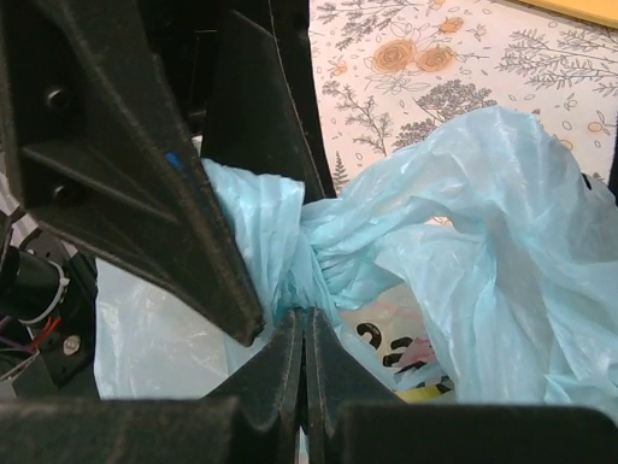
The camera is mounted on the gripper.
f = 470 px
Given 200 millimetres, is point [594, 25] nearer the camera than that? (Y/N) N
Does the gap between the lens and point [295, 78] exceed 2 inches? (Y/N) Y
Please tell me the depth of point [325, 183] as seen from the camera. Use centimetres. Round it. 15
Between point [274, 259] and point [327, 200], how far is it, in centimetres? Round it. 3
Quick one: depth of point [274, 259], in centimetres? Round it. 13
